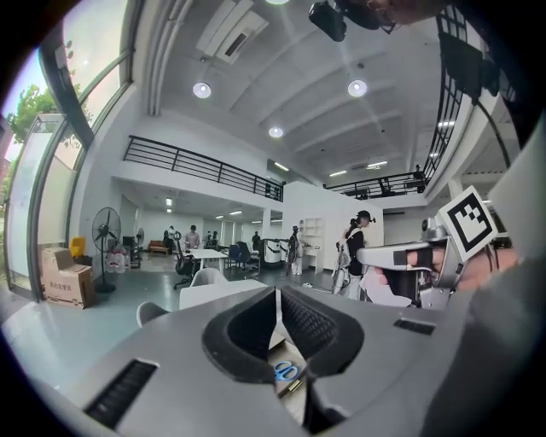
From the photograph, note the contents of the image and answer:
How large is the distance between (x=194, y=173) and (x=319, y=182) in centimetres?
691.6

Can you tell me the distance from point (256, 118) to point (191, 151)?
9.531 ft

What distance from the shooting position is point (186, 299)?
0.61 meters

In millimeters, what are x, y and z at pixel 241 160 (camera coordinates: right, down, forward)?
(-1183, -2193, 4418)

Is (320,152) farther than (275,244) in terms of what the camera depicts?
Yes

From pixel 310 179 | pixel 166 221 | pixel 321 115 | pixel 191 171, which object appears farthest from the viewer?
pixel 310 179

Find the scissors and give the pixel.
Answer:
(287, 371)

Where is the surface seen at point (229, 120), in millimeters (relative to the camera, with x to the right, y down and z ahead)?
(-1674, -3686, 3960)

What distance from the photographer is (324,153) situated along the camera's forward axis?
6.03 meters

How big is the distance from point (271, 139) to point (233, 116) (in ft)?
6.37

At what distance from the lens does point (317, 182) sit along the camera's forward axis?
763.7cm

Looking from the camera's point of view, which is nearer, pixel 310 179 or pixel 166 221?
pixel 166 221

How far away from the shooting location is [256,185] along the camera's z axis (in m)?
4.81

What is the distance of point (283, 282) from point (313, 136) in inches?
232.90

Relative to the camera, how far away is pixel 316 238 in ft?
13.51

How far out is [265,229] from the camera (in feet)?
15.94

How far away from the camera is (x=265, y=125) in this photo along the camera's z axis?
474.9cm

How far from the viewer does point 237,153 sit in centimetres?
428.9
